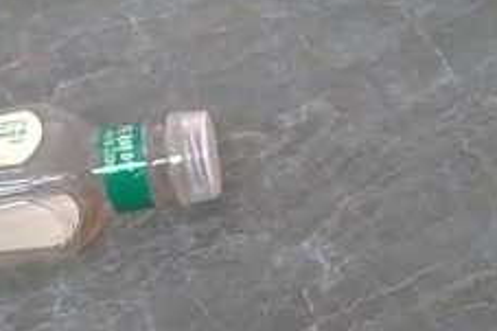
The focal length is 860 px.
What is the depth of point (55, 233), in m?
0.405
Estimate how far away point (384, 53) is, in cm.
43.7
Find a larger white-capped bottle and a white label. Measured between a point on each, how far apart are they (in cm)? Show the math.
Larger white-capped bottle: pixel (16, 185), depth ≈ 36.4 cm
White label: pixel (3, 141), depth ≈ 37.2 cm
Gap across the image ≈ 2.1 cm
Depth gap = 37.2 - 36.4 = 0.8 cm
Distance = sqrt(gap across the image^2 + depth gap^2) = sqrt(2.1^2 + 0.8^2) = 2.2 cm
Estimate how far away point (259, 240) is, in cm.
38.3
